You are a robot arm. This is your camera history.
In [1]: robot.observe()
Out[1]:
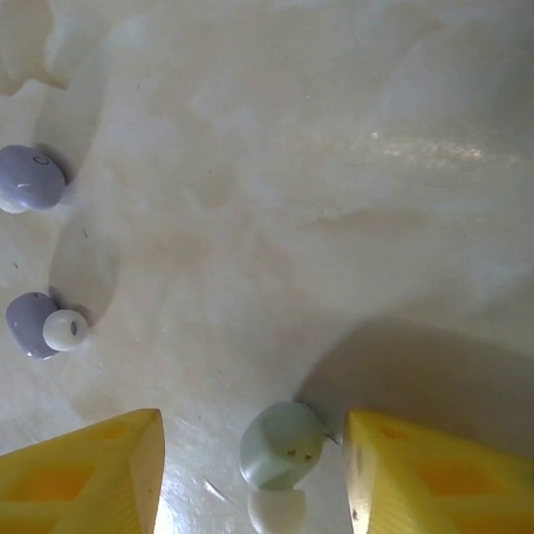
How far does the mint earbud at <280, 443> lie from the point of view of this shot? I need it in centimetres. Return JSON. {"result_cm": 9.4}
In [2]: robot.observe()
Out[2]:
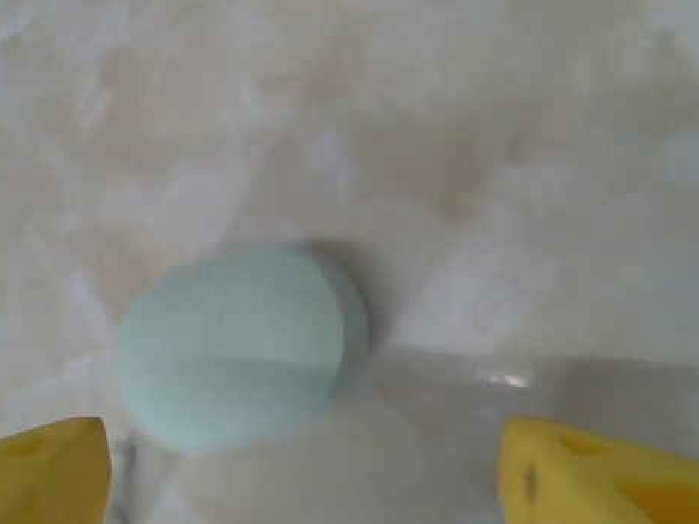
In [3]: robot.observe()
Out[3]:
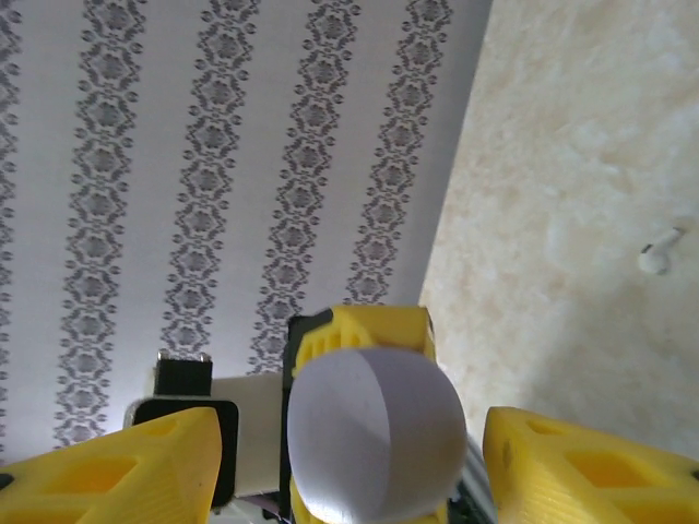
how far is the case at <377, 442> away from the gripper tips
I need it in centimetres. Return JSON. {"result_cm": 0.9}
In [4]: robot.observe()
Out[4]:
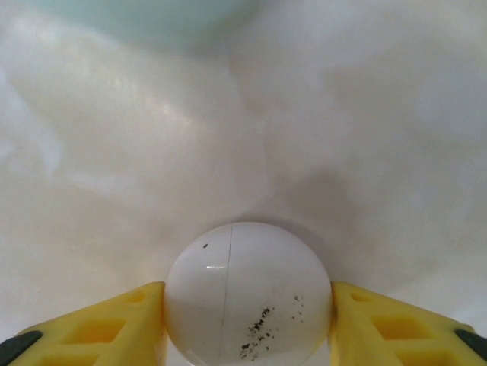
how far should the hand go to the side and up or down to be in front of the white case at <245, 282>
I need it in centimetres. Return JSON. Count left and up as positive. {"left_cm": 0.0, "up_cm": 1.7}
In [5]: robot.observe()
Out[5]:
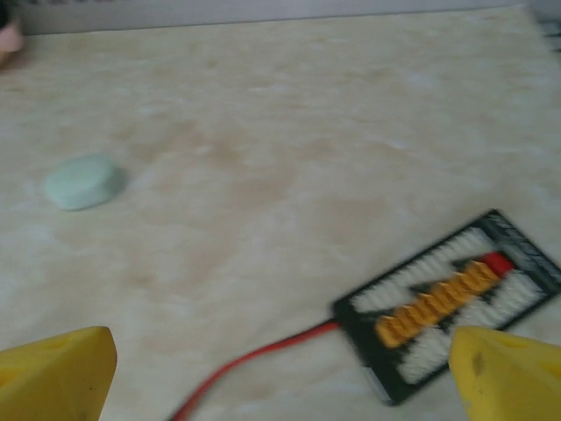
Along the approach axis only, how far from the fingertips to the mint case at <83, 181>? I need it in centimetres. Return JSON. {"result_cm": 19.4}
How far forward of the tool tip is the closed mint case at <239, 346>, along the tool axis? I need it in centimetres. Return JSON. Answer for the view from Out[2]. {"result_cm": 3.4}
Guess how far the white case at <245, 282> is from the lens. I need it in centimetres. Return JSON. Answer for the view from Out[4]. {"result_cm": 7.6}
